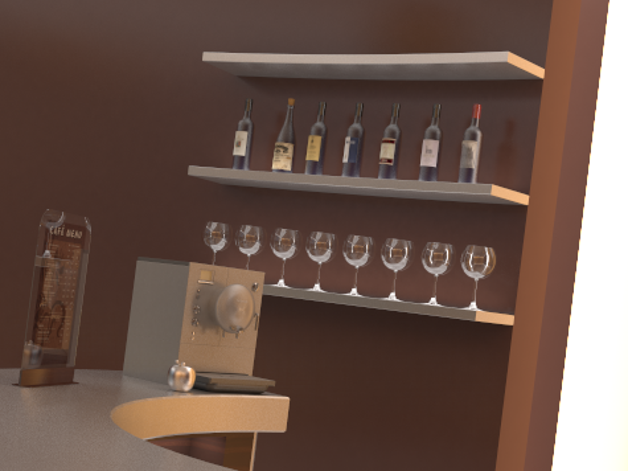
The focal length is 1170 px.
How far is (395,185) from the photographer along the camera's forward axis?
412 centimetres

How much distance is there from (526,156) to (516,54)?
1.23 feet

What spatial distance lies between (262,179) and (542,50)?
1.14 metres

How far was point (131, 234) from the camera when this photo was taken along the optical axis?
497 centimetres

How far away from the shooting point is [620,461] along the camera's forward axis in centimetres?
453

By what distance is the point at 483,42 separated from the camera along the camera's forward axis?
4263 mm

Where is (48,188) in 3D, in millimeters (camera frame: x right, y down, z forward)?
(-1138, -199, 5134)

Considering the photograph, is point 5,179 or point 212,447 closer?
point 212,447

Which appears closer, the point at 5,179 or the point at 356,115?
the point at 356,115

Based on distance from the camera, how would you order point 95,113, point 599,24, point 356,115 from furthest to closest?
point 599,24
point 95,113
point 356,115

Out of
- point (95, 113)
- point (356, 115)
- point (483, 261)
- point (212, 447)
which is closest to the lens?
point (212, 447)

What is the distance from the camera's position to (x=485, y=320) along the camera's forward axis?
12.8 feet

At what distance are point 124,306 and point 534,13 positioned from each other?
6.79 ft

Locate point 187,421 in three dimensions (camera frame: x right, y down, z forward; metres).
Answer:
(-0.32, 0.47, 2.98)

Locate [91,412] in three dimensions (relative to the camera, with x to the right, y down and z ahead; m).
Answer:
(-0.45, 0.36, 2.40)

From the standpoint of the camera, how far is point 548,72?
13.5 feet

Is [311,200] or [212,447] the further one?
[311,200]

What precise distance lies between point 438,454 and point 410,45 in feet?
5.02

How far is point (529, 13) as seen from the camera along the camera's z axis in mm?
4155

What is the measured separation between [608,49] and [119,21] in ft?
6.78

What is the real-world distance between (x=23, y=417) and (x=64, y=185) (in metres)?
3.02

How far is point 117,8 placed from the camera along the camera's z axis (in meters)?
5.10

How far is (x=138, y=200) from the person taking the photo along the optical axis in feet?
16.3
